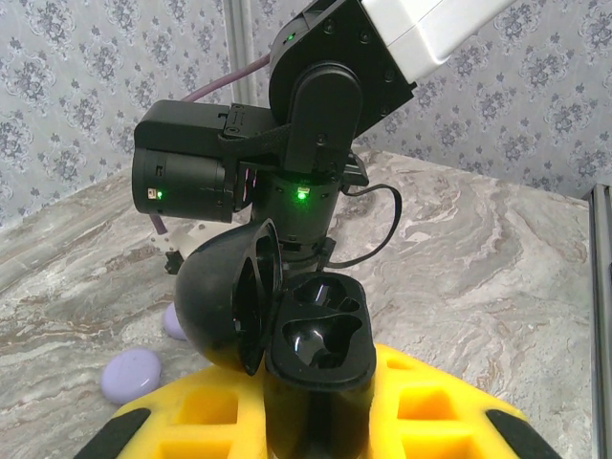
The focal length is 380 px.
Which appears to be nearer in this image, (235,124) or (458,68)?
(235,124)

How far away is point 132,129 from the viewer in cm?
67.9

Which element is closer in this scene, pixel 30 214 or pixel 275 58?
pixel 275 58

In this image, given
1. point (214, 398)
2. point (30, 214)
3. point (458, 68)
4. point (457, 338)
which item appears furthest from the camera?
point (458, 68)

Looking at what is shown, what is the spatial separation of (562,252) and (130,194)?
2.042ft

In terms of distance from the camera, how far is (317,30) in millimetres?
170

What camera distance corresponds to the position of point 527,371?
34.4cm

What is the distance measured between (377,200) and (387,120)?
26.8 centimetres

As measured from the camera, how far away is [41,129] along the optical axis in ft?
1.789

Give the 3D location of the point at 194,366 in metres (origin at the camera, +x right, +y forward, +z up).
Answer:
(-0.101, 0.345, -0.127)

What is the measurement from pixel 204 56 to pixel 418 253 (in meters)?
0.607

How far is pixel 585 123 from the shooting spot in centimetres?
60.1

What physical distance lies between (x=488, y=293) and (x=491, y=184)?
272mm

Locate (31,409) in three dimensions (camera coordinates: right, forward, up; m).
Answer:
(-0.228, 0.310, -0.150)

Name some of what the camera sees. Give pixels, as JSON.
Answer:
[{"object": "open black charging case", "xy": [320, 349]}]

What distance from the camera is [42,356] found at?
0.352 m

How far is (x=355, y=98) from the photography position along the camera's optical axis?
0.180m

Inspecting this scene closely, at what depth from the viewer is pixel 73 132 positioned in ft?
1.920
